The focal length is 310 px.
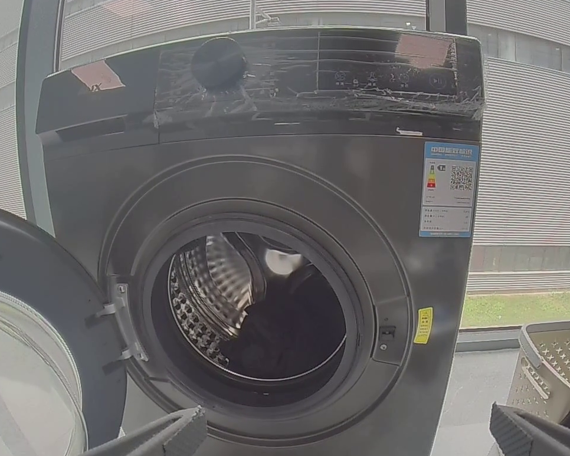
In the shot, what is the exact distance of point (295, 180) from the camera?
346 millimetres

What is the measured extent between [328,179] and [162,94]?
8.48 inches

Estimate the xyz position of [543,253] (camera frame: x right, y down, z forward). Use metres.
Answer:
(0.949, 0.079, 0.881)

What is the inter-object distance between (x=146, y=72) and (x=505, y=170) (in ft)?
3.310

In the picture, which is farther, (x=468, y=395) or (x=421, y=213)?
(x=468, y=395)

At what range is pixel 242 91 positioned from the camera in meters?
0.322

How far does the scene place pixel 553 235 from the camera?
2.771 feet

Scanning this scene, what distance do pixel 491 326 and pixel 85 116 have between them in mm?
1310

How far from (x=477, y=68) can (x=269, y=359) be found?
55.5cm

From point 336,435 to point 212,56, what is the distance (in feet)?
1.812

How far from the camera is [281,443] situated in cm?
44.2

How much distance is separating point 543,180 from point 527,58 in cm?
42.2

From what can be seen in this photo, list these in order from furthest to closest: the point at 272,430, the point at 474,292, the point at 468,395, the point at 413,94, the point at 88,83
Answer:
1. the point at 474,292
2. the point at 468,395
3. the point at 272,430
4. the point at 88,83
5. the point at 413,94

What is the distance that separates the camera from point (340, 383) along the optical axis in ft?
1.314

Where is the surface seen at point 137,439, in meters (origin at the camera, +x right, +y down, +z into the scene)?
(-0.044, 0.058, 0.073)

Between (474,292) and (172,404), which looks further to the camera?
(474,292)

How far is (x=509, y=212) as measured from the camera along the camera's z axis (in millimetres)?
862

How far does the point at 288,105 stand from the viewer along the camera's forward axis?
0.318 m

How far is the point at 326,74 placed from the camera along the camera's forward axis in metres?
0.307

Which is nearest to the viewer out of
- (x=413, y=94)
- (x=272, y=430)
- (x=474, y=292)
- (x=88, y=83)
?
(x=413, y=94)

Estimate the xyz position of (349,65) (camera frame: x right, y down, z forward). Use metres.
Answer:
(0.063, -0.174, 0.302)

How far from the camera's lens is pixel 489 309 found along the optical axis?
0.965 metres

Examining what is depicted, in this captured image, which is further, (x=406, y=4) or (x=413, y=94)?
(x=406, y=4)
